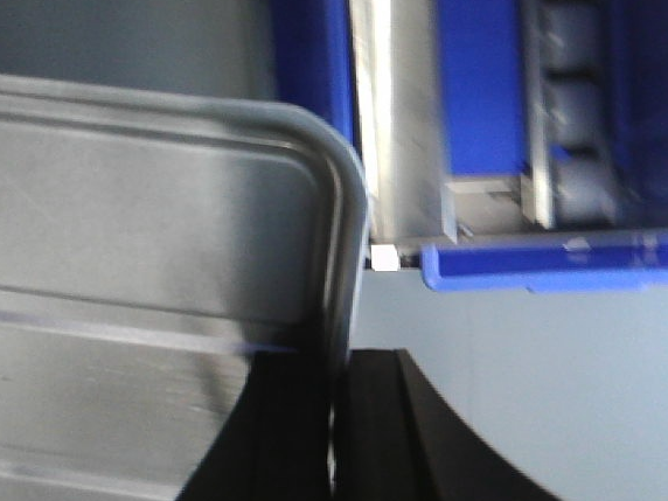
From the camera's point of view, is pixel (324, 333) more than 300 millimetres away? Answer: No.
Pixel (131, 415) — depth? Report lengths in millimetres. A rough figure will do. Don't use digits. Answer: One hundred forty-one millimetres.
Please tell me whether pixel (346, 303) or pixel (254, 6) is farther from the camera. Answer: Pixel (254, 6).
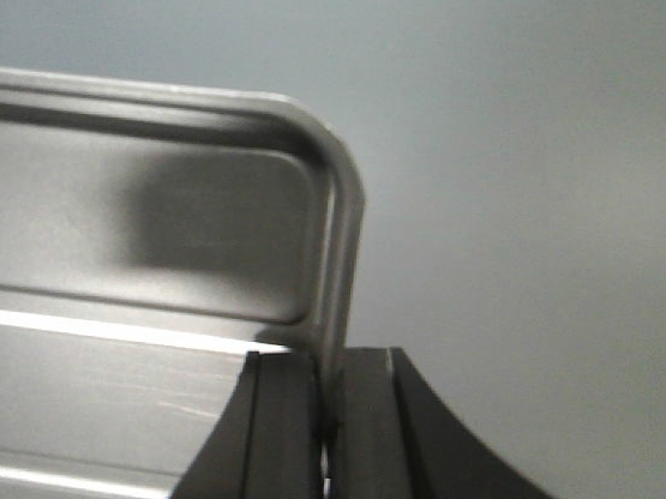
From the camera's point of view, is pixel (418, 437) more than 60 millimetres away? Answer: Yes.
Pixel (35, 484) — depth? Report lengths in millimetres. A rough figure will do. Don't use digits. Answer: One hundred fifty-one millimetres.
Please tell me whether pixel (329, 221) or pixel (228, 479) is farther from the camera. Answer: Pixel (329, 221).
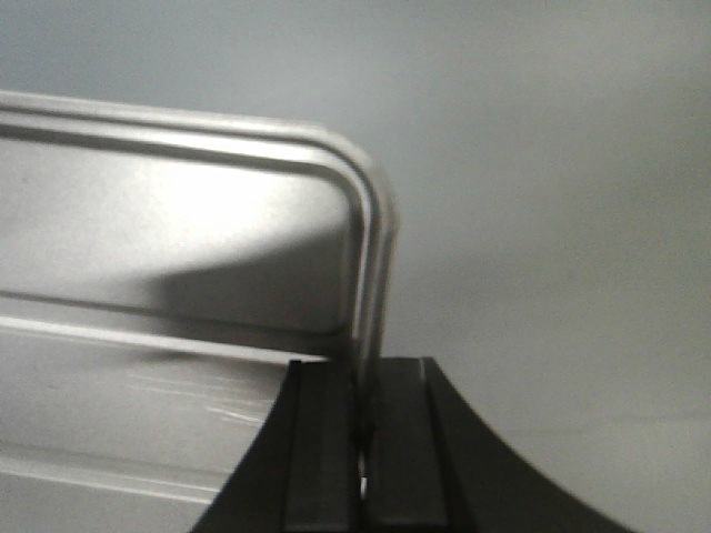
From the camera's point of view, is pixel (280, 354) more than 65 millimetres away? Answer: Yes.
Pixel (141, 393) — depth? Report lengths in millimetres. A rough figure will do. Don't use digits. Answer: One hundred thirty-nine millimetres.
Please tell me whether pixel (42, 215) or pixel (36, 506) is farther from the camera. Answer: Pixel (36, 506).
